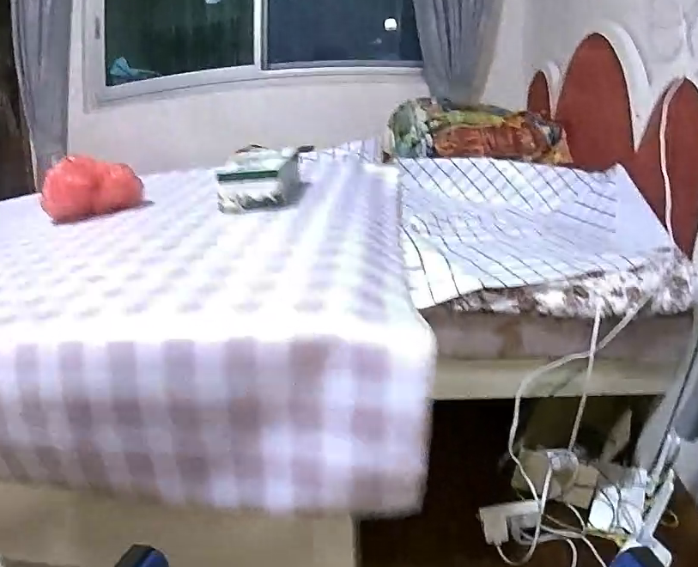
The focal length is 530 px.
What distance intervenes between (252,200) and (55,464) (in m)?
0.27

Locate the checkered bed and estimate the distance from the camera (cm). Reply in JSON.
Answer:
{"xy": [82, 339], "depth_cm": 23.0}

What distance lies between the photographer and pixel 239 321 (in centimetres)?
23.0

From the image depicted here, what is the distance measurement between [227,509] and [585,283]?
34.64 inches

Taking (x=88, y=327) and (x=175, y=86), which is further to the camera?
(x=175, y=86)

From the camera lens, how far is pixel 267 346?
8.92 inches

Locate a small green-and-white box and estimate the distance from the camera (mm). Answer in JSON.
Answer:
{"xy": [258, 182], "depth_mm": 438}

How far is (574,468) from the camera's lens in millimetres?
1044

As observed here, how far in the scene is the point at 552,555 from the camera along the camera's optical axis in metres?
0.93

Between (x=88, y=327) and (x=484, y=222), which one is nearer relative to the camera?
(x=88, y=327)

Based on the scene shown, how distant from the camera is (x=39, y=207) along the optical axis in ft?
1.93

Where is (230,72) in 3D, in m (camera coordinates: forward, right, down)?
(2.374, -0.571, -1.037)

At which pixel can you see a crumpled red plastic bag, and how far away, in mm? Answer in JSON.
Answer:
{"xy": [93, 186], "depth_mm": 472}

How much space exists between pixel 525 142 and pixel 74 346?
165.6 cm

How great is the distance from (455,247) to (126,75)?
6.919 ft

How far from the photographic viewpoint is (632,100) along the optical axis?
1234 mm

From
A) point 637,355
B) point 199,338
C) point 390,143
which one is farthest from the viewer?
point 390,143

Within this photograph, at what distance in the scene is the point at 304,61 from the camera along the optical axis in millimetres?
2413

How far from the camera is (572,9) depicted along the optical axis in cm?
167.5

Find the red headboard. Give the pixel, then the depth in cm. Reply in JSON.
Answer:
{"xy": [640, 107], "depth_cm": 119.3}

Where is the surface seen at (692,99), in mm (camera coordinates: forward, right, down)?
(935, 726, -449)
